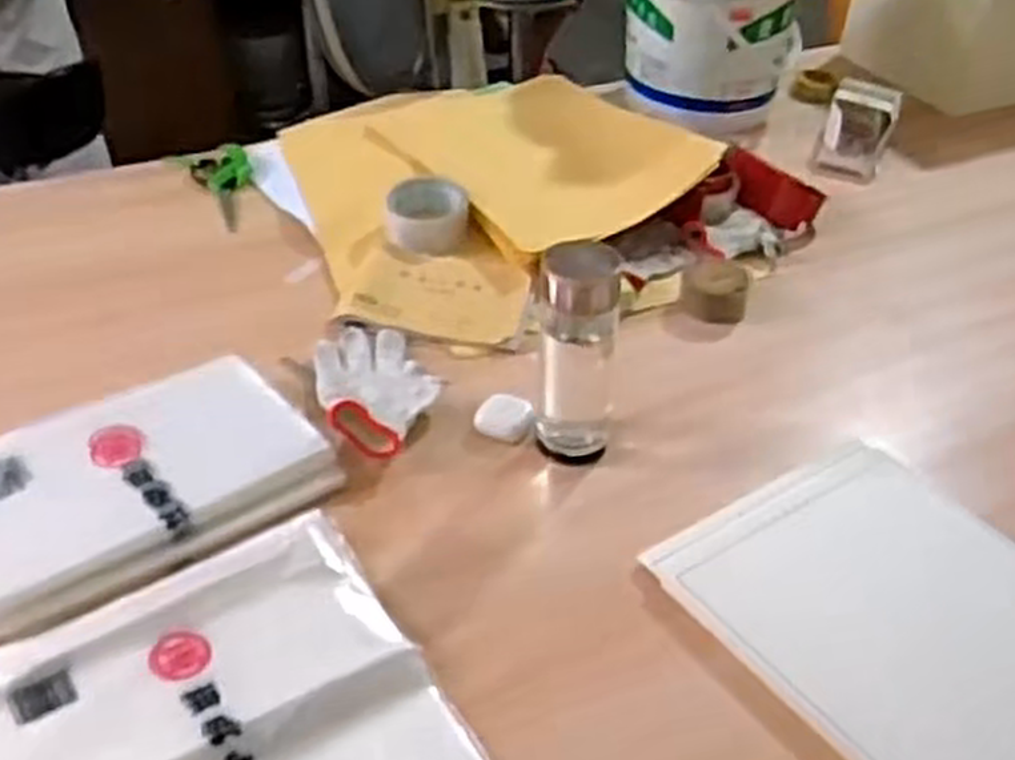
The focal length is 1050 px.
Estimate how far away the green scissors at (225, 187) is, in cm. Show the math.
Edges: (189, 161), (236, 229)
Actual size across the view: about 9.8 cm
Apparent size = sqrt((236 - 189)^2 + (229 - 161)^2) = 83 px
Distance from the camera = focal length * actual size / apparent size = 1050 * 9.8 / 83 = 124.0 cm
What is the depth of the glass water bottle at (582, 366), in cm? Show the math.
Edges: (581, 241), (574, 464)
Actual size across the view: about 19.0 cm
Apparent size = sqrt((581 - 574)^2 + (464 - 241)^2) = 223 px
Distance from the camera = focal length * actual size / apparent size = 1050 * 19.0 / 223 = 89.5 cm
